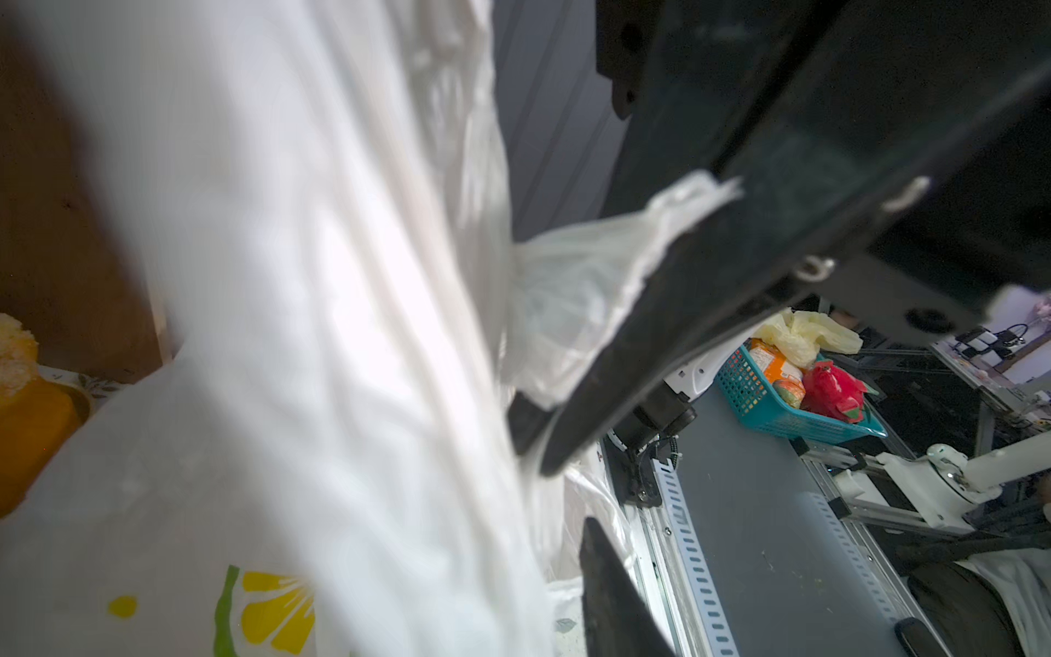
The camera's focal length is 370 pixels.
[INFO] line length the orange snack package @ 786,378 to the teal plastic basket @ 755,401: 8.3 cm
